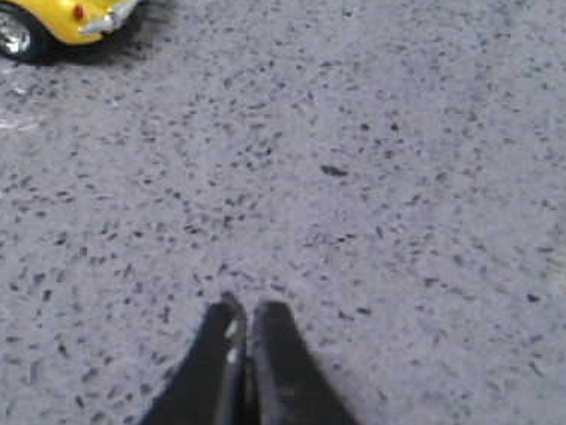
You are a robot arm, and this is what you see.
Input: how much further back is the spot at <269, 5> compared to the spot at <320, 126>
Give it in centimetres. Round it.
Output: 3
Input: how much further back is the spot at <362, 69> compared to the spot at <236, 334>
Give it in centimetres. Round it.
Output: 9
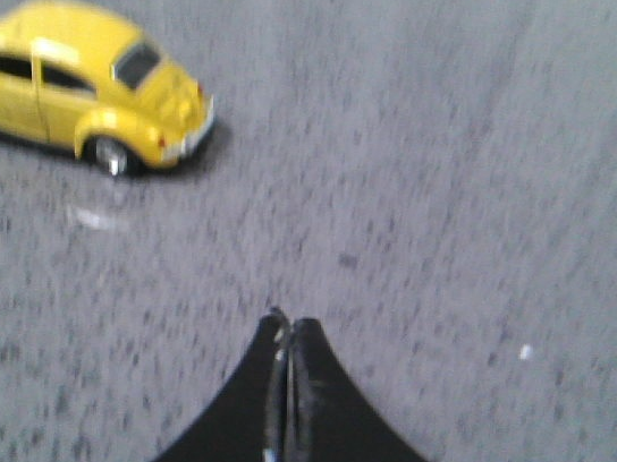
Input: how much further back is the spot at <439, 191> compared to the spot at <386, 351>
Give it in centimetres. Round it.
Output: 5
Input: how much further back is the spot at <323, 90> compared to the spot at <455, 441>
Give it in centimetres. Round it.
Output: 11
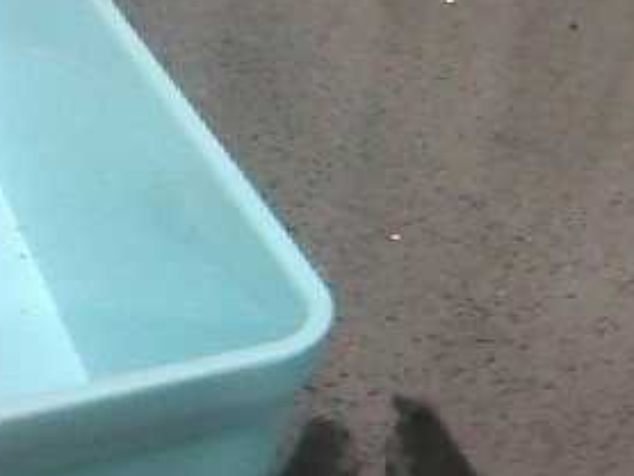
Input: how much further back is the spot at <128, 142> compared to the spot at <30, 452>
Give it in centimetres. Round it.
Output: 10
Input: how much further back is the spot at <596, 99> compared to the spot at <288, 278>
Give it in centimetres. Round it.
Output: 31
